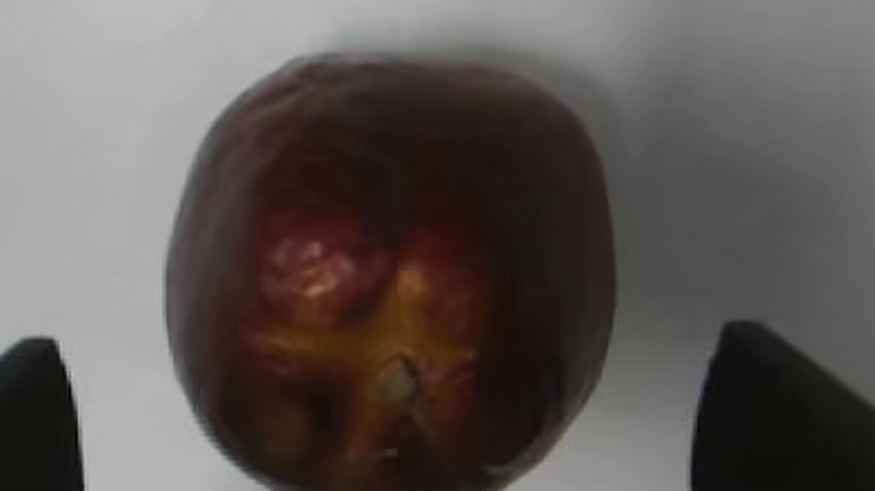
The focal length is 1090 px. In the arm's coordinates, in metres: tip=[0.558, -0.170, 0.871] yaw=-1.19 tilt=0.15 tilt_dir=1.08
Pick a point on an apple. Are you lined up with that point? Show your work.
Apple: at (389, 263)
Spot straight below the gripper: (395, 399)
Error right in the image ≈ -0.001 m
Error up in the image ≈ 0.016 m
Image right, in the arm's axes = (cos(yaw), sin(yaw)) = (cos(-1.19), sin(-1.19)) = (0.372, -0.928)
Image up, in the arm's axes = (-sin(yaw), cos(yaw)) = (0.928, 0.372)
Move = error right * image right + error up * image up = -0.001 * (0.372, -0.928) + 0.016 * (0.928, 0.372) = (0.014, 0.007) m
New position = tip + move = (0.558, -0.170) + (0.014, 0.007) = (0.572, -0.163) m
Distance to move = sqrt(0.014^2 + 0.007^2) = 0.016 m
Lined up (within 0.02 m)? 0.016 < 0.02, so yes
